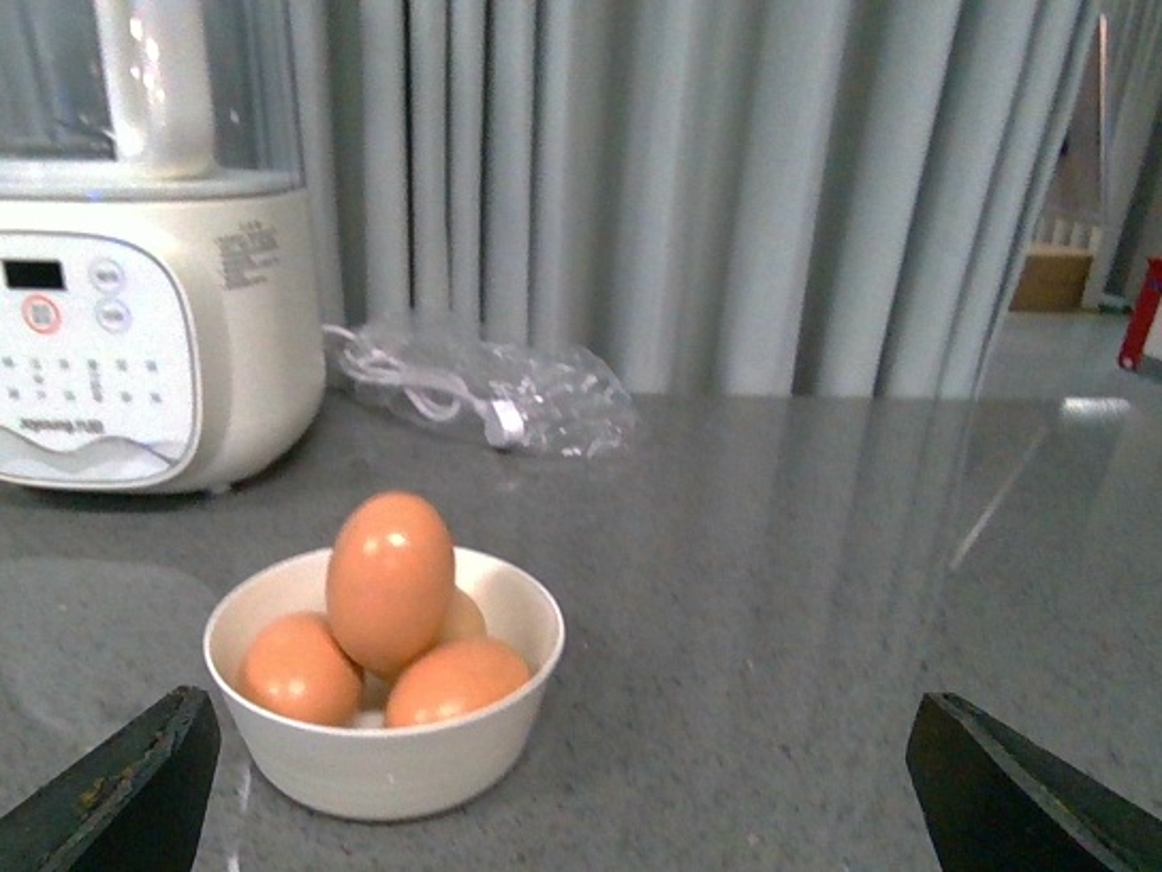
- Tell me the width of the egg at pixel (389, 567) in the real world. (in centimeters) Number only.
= 4.1
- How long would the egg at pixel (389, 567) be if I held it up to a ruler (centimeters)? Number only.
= 6.2
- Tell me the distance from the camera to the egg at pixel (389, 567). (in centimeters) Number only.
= 27.1
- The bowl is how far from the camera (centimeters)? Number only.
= 24.6
